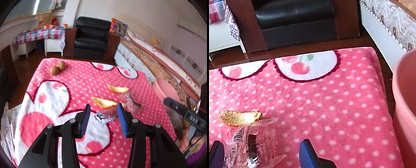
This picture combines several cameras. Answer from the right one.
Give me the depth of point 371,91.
26.6 centimetres
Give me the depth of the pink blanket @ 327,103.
27.2 centimetres
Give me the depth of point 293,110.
27.1 centimetres
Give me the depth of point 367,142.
20.8 centimetres
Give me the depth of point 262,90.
31.5 centimetres
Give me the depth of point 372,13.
104.3 centimetres
